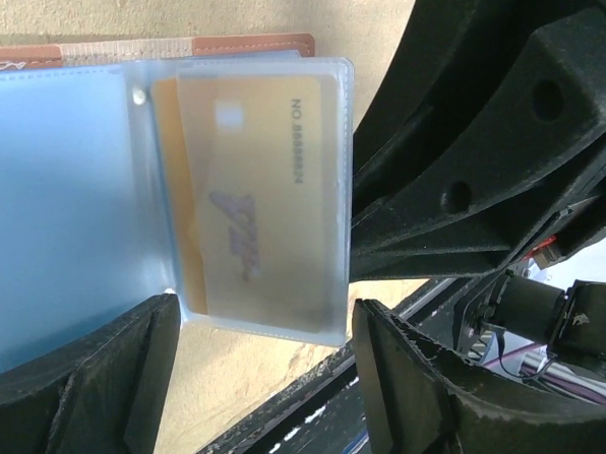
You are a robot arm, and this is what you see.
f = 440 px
<question>Next: pixel x=254, y=215 or pixel x=523, y=123, which is closer to the camera?</question>
<answer>pixel x=523, y=123</answer>
<question>What's the depth of pixel x=113, y=112 in this frame (centimeters)? Number only.</question>
<answer>12.8</answer>
<question>Estimate the real-world distance between pixel x=505, y=108 and pixel x=412, y=303. Use centimeters. Number only.</question>
<answer>27.6</answer>
